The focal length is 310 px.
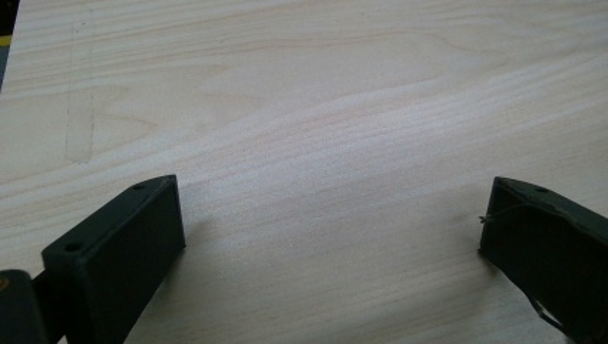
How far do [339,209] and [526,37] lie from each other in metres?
0.119

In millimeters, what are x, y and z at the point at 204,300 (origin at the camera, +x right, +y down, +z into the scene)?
(-30, 39, 93)

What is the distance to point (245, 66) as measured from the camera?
13.2 centimetres

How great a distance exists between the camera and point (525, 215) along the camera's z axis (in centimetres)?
6.8

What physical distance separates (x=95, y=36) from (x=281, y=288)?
14.0 centimetres

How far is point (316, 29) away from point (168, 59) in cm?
6.7

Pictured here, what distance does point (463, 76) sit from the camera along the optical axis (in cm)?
12.9

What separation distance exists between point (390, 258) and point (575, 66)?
11.8 centimetres

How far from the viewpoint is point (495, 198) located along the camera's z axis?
0.252 ft

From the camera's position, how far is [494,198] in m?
0.077

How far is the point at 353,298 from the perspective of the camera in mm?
93

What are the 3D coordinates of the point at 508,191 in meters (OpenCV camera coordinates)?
(0.048, 0.004, 0.072)

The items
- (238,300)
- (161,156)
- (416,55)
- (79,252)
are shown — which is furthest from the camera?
(416,55)

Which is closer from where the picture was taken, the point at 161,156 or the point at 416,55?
the point at 161,156

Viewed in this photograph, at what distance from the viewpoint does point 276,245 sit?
100mm

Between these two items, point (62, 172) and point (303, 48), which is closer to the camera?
point (62, 172)

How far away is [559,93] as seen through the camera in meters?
0.124

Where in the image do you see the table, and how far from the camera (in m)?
(323, 108), 0.122 m
